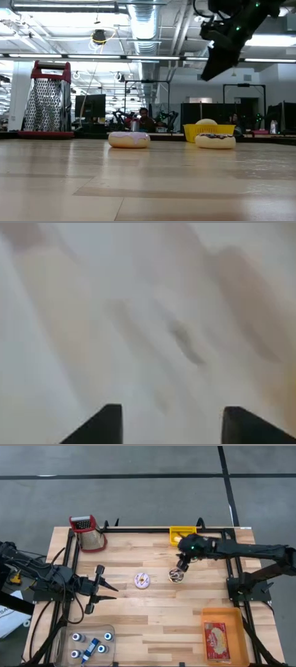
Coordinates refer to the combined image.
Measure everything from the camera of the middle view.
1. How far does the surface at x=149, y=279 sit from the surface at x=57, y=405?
11.2 cm.
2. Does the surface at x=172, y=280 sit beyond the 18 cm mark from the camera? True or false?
True.
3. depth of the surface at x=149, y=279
31.7 cm.
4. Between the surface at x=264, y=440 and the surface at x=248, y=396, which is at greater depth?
The surface at x=248, y=396.
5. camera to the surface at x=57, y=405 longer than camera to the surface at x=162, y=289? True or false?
False.
